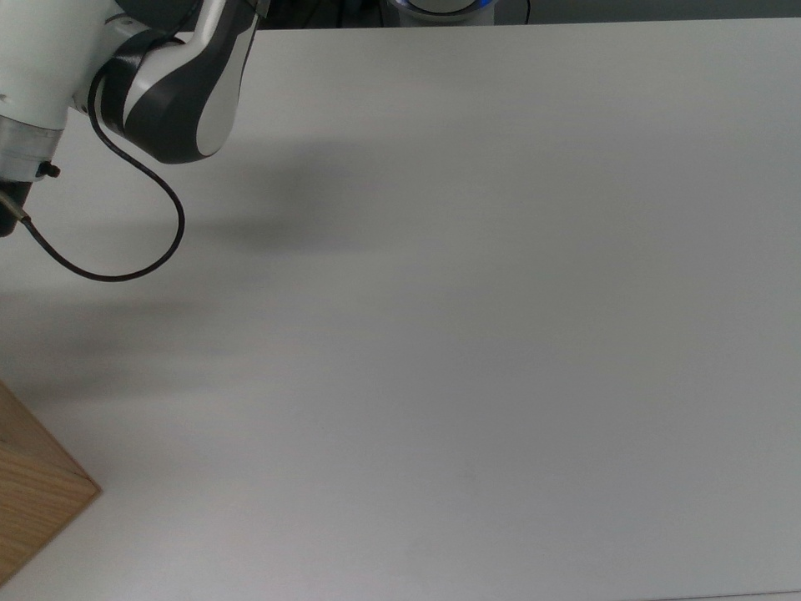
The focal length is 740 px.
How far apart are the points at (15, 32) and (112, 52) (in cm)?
8.6
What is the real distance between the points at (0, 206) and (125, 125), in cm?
11.6
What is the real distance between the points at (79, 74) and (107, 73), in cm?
3.7
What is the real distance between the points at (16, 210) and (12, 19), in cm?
15.2
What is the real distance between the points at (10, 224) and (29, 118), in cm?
9.7
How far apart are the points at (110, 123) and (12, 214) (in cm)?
11.0
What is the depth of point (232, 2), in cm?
63.0
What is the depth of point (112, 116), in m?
0.633
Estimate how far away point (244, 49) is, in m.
0.666
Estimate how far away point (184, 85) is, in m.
0.616
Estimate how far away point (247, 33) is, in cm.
66.0
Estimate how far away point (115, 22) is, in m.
0.626
